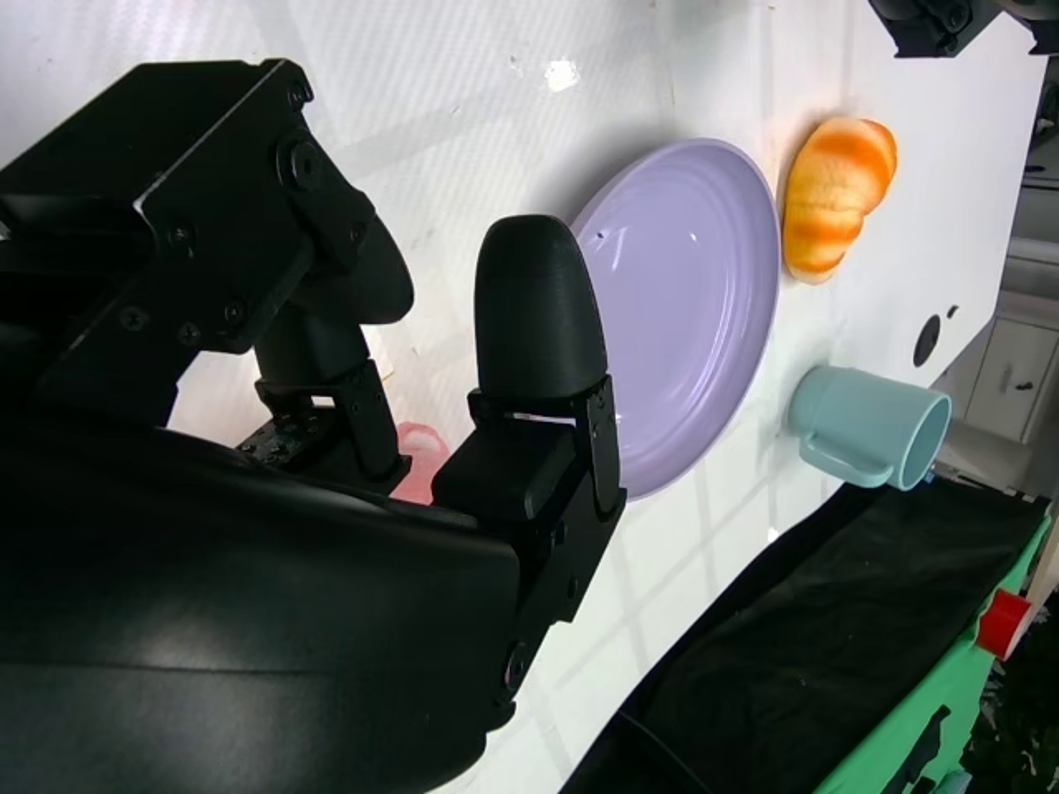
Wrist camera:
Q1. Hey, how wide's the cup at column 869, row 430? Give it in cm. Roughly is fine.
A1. 11

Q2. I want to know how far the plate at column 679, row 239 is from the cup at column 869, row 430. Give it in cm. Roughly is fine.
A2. 23

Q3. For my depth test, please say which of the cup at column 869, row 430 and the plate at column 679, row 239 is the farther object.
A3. cup

